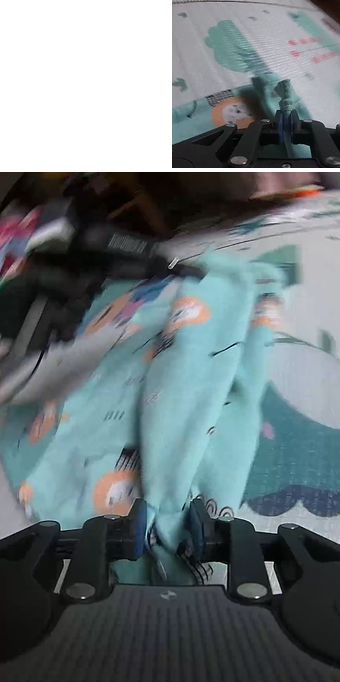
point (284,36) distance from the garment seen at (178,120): 13.0 inches
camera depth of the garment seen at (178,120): 7.2 inches
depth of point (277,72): 11.9 inches
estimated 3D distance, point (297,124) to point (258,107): 5.2 inches
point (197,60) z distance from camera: 10.1 inches
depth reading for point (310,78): 13.0 inches
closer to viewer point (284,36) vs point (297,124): point (297,124)
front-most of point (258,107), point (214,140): point (214,140)
